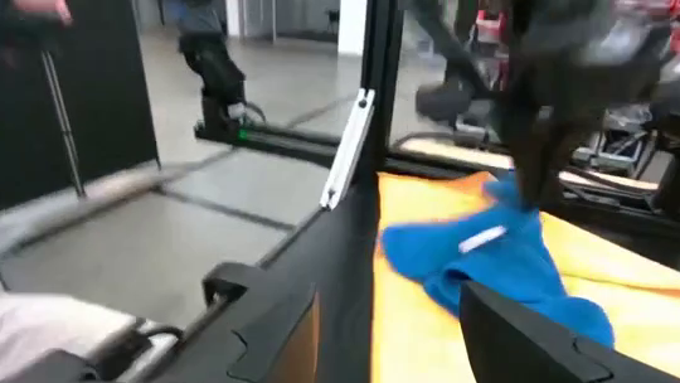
Laterally, the small white sewn-in tag lies away from the gripper tips by 10.2cm to the right.
Moving straight along its axis, the tool tip reaches the level of the small white sewn-in tag after 21.0cm.
The gap from the gripper tips to the blue towel at 511,265 is around 21.4cm.
